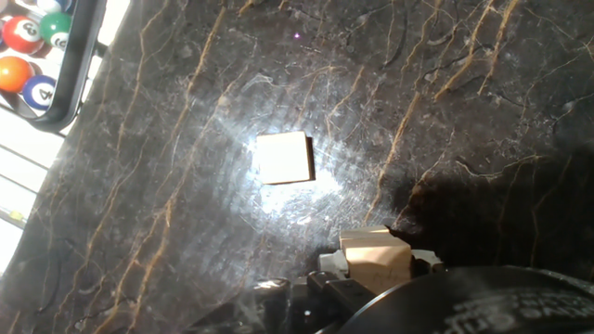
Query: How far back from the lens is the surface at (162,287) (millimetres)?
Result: 293 mm
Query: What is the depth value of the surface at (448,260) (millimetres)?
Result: 278 mm
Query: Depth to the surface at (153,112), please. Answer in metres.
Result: 0.298 m
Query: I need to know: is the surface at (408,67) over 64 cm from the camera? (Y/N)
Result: N
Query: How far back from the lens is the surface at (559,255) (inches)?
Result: 10.7 in
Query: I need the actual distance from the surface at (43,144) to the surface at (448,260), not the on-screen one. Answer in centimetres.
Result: 29.8 cm
